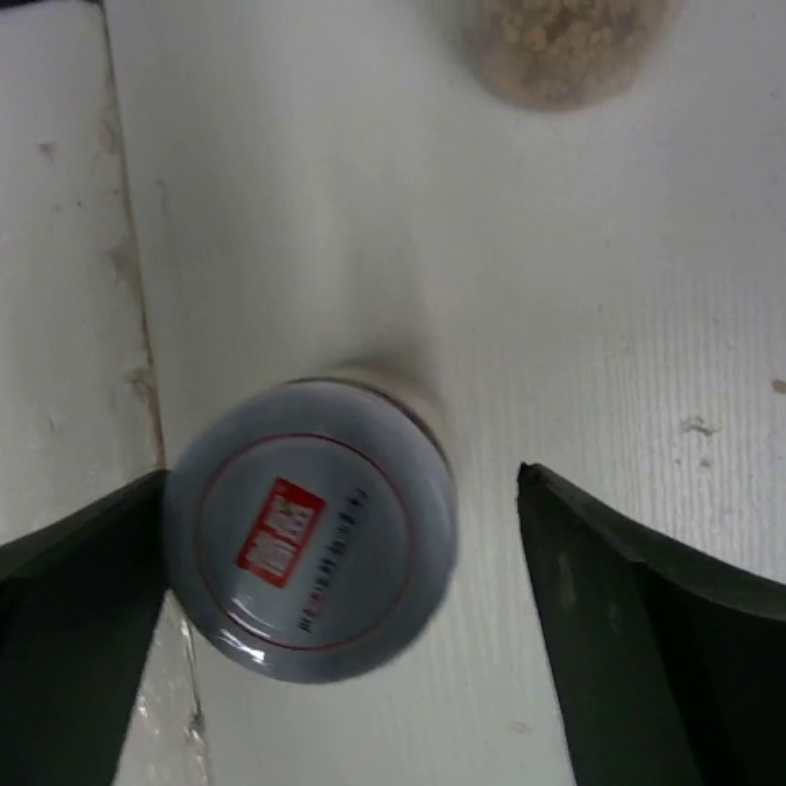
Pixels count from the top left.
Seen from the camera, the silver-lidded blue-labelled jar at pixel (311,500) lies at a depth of 0.124 m.
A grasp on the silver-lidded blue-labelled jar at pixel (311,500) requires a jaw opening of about 0.060 m.
